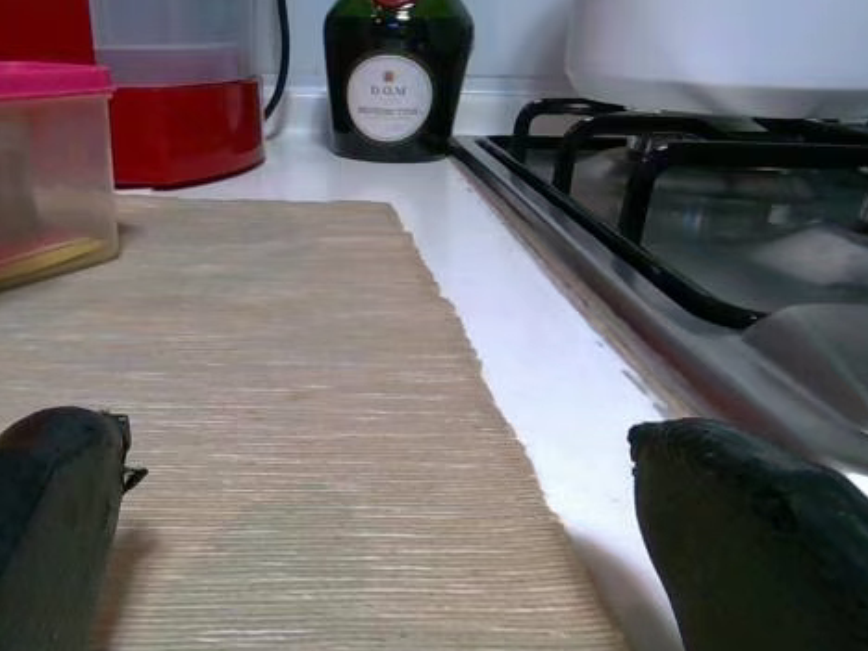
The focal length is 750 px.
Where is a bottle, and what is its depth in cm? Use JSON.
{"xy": [397, 32], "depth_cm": 47.1}
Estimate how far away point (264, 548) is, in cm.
12.1
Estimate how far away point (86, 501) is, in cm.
8.7
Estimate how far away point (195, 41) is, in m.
0.400
